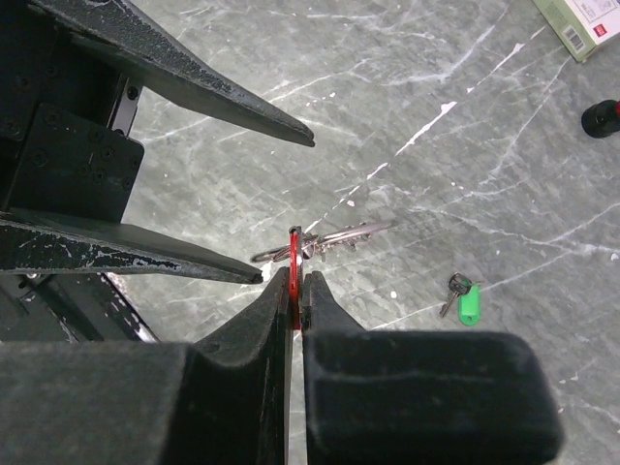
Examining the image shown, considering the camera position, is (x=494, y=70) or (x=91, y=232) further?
(x=494, y=70)

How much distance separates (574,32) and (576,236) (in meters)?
0.238

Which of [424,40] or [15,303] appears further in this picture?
[424,40]

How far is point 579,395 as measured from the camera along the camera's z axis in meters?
0.423

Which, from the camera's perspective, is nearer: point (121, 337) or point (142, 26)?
point (142, 26)

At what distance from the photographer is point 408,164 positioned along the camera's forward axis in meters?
0.439

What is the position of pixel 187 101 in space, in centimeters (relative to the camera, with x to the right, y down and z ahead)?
(-5.0, -4.9, 14.6)

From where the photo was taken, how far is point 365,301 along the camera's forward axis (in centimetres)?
42.1

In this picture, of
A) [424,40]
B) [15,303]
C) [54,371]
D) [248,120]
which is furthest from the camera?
[424,40]

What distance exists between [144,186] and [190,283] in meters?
0.119

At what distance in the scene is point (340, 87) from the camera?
0.443 meters

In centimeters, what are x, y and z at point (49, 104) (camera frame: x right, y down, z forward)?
(-9.4, -4.4, 13.2)

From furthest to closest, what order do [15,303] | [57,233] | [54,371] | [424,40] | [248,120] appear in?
1. [424,40]
2. [15,303]
3. [248,120]
4. [57,233]
5. [54,371]

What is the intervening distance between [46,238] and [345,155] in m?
0.351

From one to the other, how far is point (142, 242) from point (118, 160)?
0.180 ft

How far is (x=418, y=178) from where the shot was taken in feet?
1.436

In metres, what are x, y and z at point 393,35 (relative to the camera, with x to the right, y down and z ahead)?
(0.092, -0.233, 0.453)

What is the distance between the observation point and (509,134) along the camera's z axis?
449mm

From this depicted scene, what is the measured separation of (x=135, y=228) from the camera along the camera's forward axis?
158 mm

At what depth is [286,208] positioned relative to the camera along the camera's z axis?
1.398 feet

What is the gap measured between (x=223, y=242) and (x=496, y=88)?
369 mm

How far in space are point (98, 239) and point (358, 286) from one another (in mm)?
328

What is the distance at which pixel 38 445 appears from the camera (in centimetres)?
3.4
